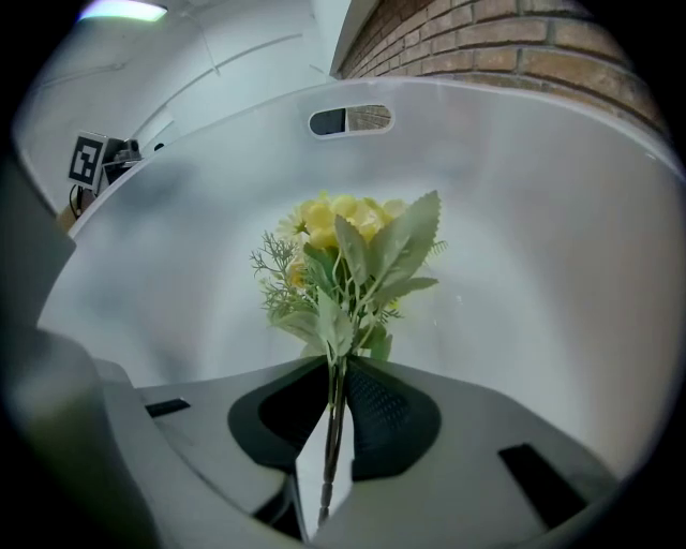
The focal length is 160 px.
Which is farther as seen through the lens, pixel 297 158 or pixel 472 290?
pixel 297 158

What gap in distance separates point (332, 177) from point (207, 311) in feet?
1.448

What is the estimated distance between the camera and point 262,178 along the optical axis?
397 millimetres

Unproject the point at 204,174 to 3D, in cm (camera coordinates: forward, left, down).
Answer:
(36.2, 42.7, -30.7)

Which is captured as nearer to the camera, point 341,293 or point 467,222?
point 341,293

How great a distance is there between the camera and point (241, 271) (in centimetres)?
29.8

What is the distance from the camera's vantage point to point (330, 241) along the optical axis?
0.385 feet

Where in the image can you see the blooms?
[322, 219]

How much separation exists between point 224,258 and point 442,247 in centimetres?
46.3

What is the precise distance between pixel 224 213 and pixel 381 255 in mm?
530

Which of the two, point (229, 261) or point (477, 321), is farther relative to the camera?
point (229, 261)

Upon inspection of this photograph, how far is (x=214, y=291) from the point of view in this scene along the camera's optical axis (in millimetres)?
282

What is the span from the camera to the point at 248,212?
0.419 m

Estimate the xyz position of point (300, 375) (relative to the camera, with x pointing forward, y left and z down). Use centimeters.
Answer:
(7.2, 2.1, 5.1)

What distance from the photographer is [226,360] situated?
19.6 cm

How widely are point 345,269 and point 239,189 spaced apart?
1.612 feet

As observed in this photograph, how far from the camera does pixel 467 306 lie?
0.204 m

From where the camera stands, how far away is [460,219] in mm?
293
